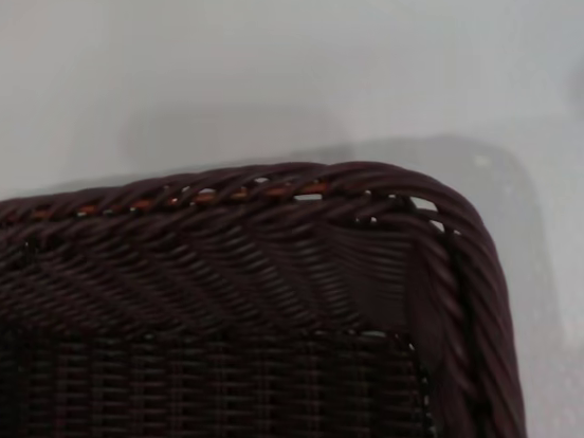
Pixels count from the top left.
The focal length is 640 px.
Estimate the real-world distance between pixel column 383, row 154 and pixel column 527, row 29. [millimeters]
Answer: roughly 86mm
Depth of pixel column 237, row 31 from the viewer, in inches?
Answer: Roughly 13.7in.
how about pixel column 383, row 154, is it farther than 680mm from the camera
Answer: no
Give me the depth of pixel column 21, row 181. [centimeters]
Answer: 37.6cm from the camera.
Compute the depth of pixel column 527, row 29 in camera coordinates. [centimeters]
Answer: The camera is 29.4cm from pixel column 527, row 29.
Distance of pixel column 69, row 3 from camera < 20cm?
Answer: no
